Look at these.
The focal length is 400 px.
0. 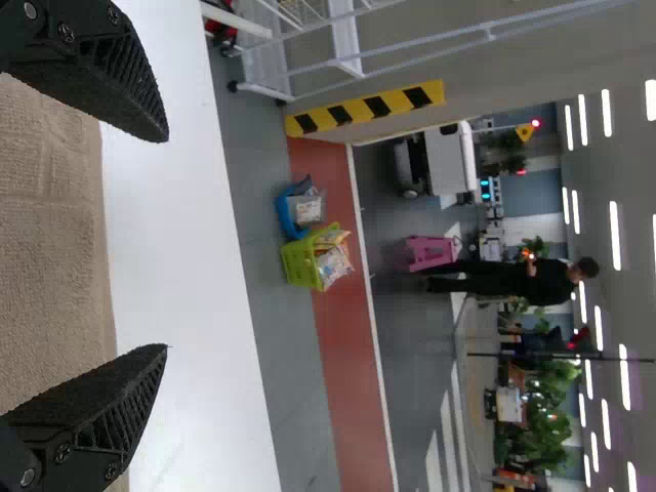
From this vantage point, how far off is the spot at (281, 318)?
~1890 mm.
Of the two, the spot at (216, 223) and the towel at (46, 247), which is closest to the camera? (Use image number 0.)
The towel at (46, 247).
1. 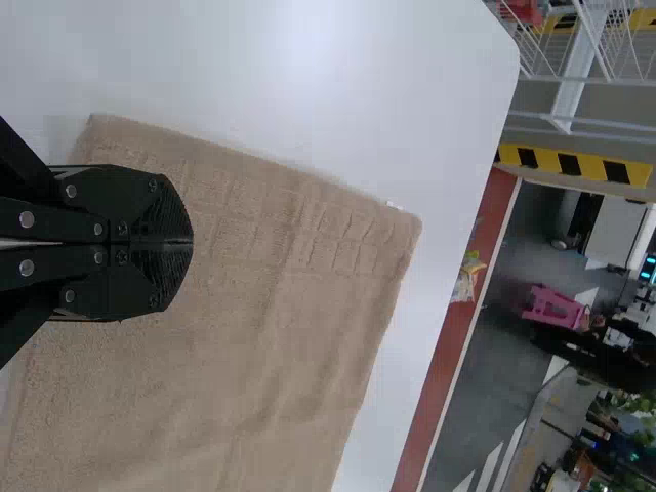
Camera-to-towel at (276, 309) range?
~321 mm.
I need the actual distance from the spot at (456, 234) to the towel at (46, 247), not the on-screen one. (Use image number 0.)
~7776 mm.
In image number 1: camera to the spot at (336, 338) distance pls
~389 mm.
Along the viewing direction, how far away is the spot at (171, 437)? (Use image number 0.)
~277 mm.
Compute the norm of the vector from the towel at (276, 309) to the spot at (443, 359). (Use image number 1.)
~2745 mm.
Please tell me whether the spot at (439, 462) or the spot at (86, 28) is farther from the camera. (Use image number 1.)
The spot at (439, 462).
